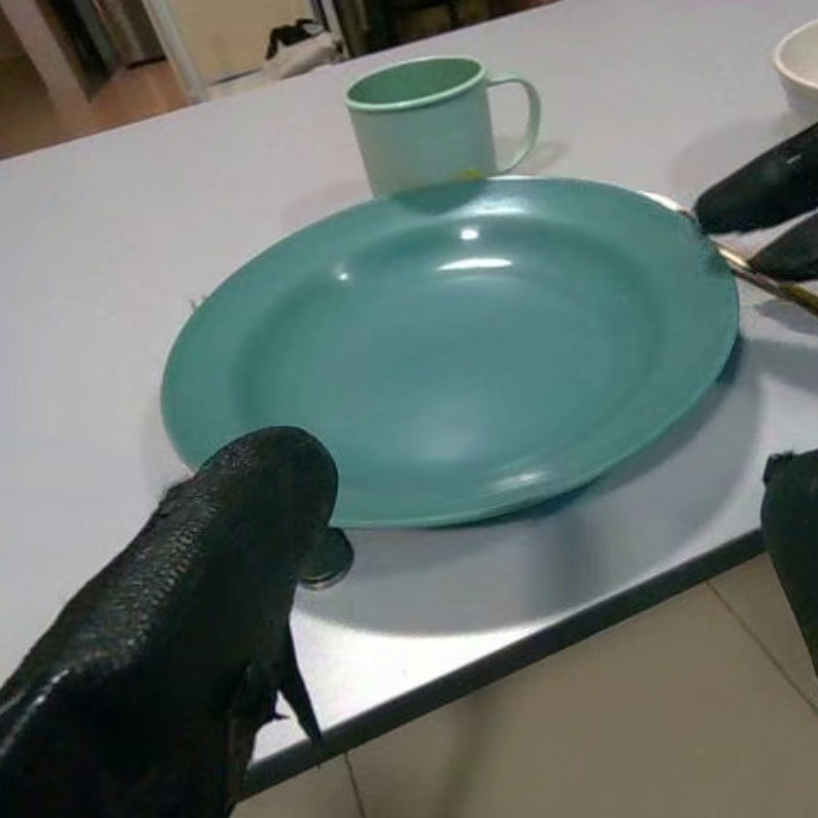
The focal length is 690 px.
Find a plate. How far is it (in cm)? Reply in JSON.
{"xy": [445, 341], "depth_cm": 31.9}
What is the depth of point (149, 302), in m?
0.407
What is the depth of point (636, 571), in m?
0.219
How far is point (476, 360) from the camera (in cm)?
30.6
